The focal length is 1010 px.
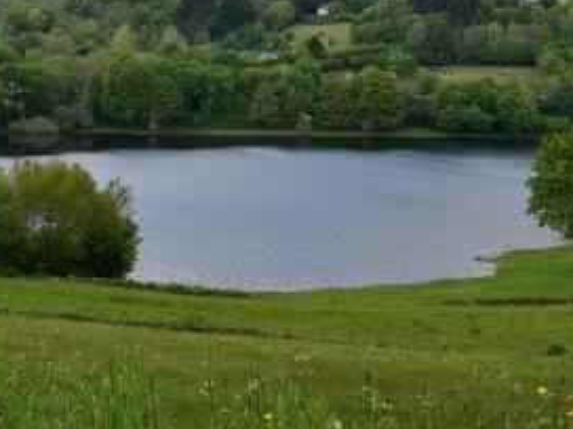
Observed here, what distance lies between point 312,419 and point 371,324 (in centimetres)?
3740

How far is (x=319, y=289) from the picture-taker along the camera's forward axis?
6924 cm

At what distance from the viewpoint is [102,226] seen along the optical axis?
6518cm

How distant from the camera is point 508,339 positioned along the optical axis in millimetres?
40826

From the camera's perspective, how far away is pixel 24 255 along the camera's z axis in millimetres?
64221

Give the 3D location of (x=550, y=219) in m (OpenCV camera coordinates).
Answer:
(19.81, 0.38, 76.19)

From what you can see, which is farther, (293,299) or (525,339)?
(293,299)

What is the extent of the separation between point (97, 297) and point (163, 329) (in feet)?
34.8

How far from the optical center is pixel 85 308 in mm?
42450

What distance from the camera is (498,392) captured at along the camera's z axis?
56.4ft

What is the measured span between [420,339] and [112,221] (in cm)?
3092

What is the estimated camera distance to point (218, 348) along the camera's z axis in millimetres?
23421

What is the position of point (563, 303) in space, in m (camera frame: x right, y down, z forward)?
(15.71, 5.06, 57.87)

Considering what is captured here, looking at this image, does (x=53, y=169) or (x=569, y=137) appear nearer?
(x=53, y=169)

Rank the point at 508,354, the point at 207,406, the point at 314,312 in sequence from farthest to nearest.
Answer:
1. the point at 314,312
2. the point at 508,354
3. the point at 207,406

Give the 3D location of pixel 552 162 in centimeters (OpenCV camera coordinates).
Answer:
(2058, -400, 7833)

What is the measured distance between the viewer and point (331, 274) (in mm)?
75979

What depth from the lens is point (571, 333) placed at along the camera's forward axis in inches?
1671

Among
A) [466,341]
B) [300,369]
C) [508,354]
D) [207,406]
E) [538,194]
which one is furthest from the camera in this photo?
[538,194]

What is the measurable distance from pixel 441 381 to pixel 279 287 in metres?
51.6

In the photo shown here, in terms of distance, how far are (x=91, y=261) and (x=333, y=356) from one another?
42.8 m

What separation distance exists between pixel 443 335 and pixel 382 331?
251cm

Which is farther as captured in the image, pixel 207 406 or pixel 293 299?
pixel 293 299
